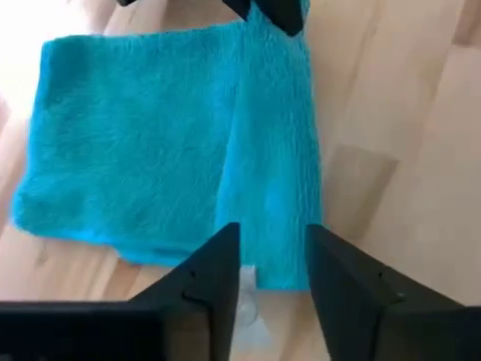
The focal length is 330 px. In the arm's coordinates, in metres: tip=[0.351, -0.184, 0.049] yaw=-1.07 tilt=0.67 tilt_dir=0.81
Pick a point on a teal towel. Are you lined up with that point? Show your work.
Teal towel: pixel (173, 140)
Where the gripper would land if lowered straight down: (292, 249)
Offset right in the image ≈ -0.062 m
Offset up in the image ≈ 0.059 m
Image right, in the arm's axes = (cos(yaw), sin(yaw)) = (cos(-1.07), sin(-1.07)) = (0.480, -0.877)
Image up, in the arm's axes = (-sin(yaw), cos(yaw)) = (0.877, 0.480)
Move = offset right × image right + offset up × image up = -0.062 × (0.480, -0.877) + 0.059 × (0.877, 0.480) = (0.022, 0.083) m
New position = tip + move = (0.351, -0.184) + (0.022, 0.083) = (0.373, -0.101) m
Length of the move = √(0.022² + 0.083²) = 0.086 m
Lined up (within 0.02 m)? 0.086 ≥ 0.02, so no
